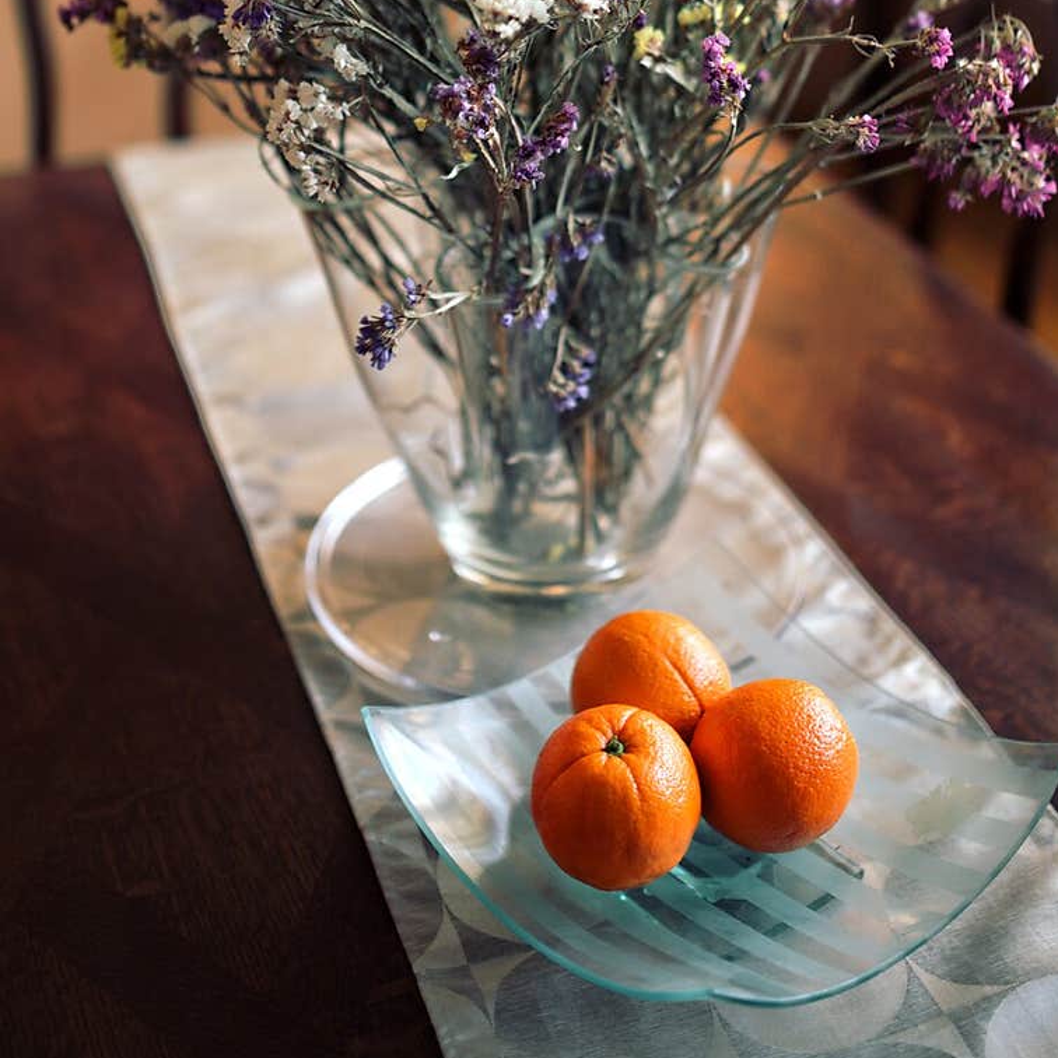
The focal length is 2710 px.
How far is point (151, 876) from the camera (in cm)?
121.0
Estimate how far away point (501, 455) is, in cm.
136.0
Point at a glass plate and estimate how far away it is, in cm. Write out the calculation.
Pixel: (720, 885)
Edge pixels: (405, 803), (1022, 837)
Size in pixels = sqrt((1022 - 405)**2 + (837 - 803)**2) = 618 px
True size ~ 26.8 cm
Depth = focal length * true size / size in pixels = 2710 * 26.8 / 618 = 117.5 cm
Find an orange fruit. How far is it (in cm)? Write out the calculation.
Pixel: (615, 796)
Edge pixels: (606, 704), (624, 889)
Size in pixels = sqrt((624 - 606)**2 + (889 - 704)**2) = 186 px
True size ~ 7.7 cm
Depth = focal length * true size / size in pixels = 2710 * 7.7 / 186 = 112.2 cm
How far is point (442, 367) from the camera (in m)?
1.356
